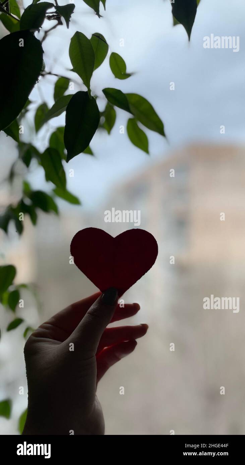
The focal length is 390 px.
From the camera's viewpoint, the farther of the green leaf at x=80, y=123 and the red paper heart is the red paper heart.
Between the red paper heart and the green leaf at x=80, y=123, the one that would be longer end to end is the red paper heart.
For the green leaf at x=80, y=123, the width is 28 millimeters.
As the crow flies, the red paper heart at x=114, y=256 to the green leaf at x=80, y=123 is 132 millimeters.
